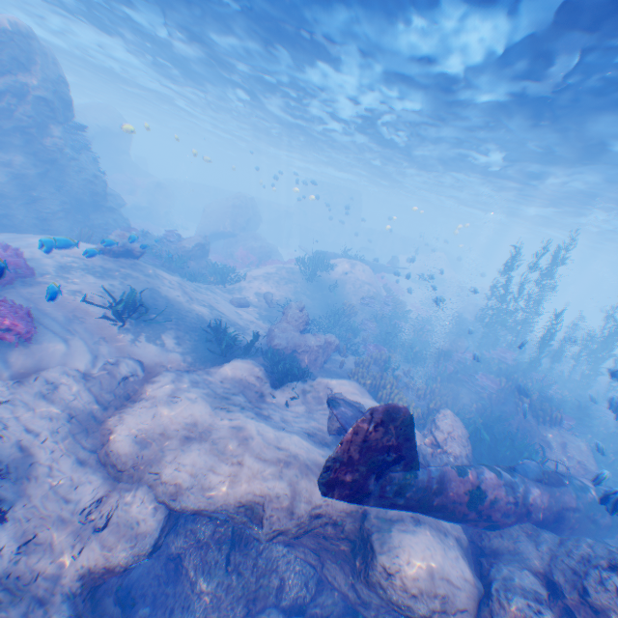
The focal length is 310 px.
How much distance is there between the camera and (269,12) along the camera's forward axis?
1186cm

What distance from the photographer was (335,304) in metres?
20.3

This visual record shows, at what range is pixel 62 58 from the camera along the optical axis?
28.1 metres

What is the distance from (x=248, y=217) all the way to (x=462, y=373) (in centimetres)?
2364

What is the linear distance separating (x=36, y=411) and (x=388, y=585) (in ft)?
25.4

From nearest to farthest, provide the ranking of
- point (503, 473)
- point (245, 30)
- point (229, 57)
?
1. point (503, 473)
2. point (245, 30)
3. point (229, 57)

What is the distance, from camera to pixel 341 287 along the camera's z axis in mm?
21469

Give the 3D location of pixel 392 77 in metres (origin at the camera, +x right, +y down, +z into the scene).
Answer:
(3.79, -10.48, 14.01)

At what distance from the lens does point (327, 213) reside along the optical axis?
4762cm

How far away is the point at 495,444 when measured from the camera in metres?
10.4

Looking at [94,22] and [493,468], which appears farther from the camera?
[94,22]

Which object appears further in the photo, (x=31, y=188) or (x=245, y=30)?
(x=31, y=188)

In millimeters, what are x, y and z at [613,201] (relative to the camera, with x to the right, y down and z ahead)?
(21521, -7606, 21828)

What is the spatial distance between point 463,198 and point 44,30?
134 ft

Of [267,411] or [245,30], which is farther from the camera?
[245,30]

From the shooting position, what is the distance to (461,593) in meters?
5.55

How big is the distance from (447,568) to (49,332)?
1012 cm

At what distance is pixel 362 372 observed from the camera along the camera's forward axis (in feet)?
43.8

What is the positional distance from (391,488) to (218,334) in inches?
337

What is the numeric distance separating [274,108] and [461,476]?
26601 mm

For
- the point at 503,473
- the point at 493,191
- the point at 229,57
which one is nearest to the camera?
the point at 503,473

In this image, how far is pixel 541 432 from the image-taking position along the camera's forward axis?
38.1 ft

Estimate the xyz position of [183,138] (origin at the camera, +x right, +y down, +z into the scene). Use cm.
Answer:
(-2526, -3442, 6241)
